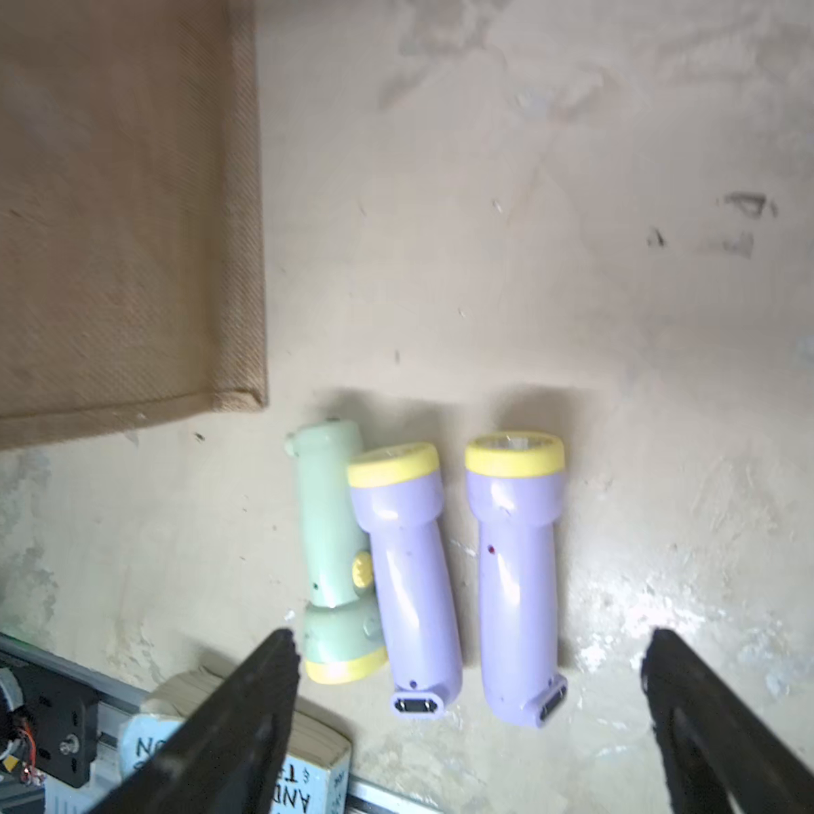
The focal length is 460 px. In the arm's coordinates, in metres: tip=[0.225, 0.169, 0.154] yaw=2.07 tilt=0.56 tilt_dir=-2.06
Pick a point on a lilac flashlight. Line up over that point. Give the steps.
Lilac flashlight: pixel (514, 462)
Where the gripper would land: (569, 513)
Gap right in the picture ≈ -0.016 m
Gap up in the picture ≈ 0.028 m
Picture right, in the arm's axes = (cos(yaw), sin(yaw)) = (cos(2.07), sin(2.07)) = (-0.479, 0.878)
Picture up, in the arm's axes = (-sin(yaw), cos(yaw)) = (-0.878, -0.479)
Move = gap right × picture right + gap up × picture up = -0.016 × (-0.479, 0.878) + 0.028 × (-0.878, -0.479) = (-0.017, -0.027) m
New position = tip + move = (0.225, 0.169) + (-0.017, -0.027) = (0.208, 0.142) m
Distance to move = √((-0.017)² + (-0.027)²) = 0.032 m
Lined up before the move (within 0.02 m)? 0.032 ≥ 0.02, so no
